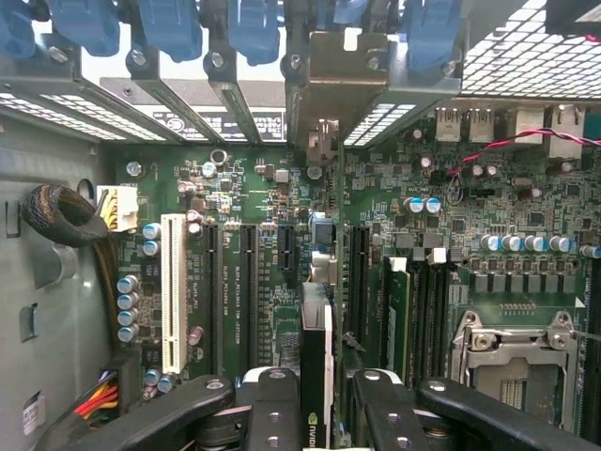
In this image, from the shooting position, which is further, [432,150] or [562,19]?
[432,150]

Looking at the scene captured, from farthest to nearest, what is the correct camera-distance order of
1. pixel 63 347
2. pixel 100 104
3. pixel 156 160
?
pixel 156 160, pixel 63 347, pixel 100 104

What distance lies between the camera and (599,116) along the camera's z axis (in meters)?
0.199

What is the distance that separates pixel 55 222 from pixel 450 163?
7.71 inches

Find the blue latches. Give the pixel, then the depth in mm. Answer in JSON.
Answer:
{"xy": [254, 23], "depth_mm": 81}

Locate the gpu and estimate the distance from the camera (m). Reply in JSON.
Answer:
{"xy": [316, 363], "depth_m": 0.129}

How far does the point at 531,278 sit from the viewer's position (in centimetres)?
20.8

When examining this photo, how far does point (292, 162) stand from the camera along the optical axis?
0.207 m

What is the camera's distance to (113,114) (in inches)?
5.35

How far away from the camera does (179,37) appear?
0.275 ft

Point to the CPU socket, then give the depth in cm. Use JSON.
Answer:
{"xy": [511, 353], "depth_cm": 21.1}

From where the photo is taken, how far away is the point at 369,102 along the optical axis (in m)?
0.111

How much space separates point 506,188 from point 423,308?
84 mm

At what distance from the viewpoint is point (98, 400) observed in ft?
0.580

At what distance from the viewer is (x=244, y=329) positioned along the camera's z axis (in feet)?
0.692

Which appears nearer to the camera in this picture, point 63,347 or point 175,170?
point 63,347

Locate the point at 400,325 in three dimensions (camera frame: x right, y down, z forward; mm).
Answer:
(52, 49, 189)

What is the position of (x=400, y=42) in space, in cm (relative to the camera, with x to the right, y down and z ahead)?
(2.6, -4.8, 9.4)

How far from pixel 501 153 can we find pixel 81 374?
25.2 cm

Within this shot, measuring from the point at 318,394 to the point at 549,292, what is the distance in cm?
15.9

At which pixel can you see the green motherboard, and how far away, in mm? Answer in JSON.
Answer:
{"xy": [272, 197], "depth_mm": 207}
